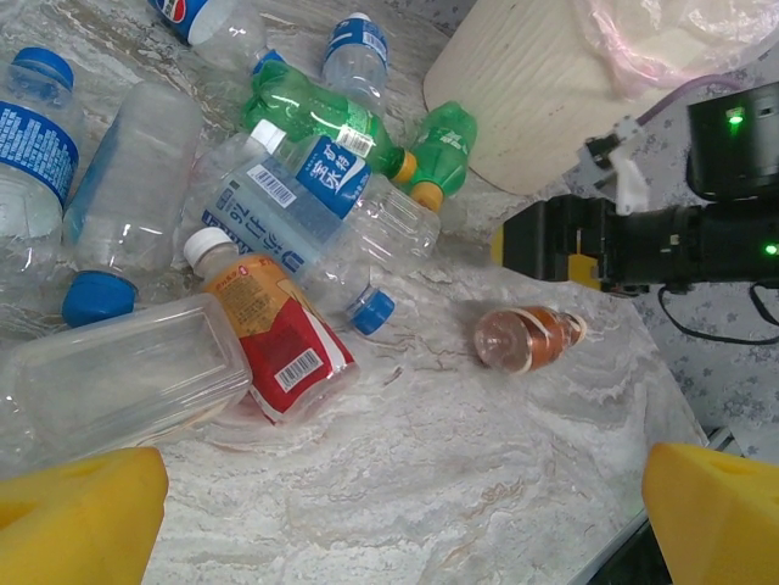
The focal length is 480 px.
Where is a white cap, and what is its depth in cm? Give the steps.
Position in the image: (207, 238)
Edge pixels: (184, 256), (224, 231)
Apparent span = sqrt((224 - 184)^2 + (256 - 231)^2) = 47 px
Real span ≈ 2.9 cm
Depth = focal length * real span / apparent span = 480 * 2.9 / 47 = 29.6 cm
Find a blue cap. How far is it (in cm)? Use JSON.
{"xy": [99, 295], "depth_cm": 23.5}
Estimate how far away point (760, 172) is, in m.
0.283
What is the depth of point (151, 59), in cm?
37.6
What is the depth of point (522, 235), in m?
0.366
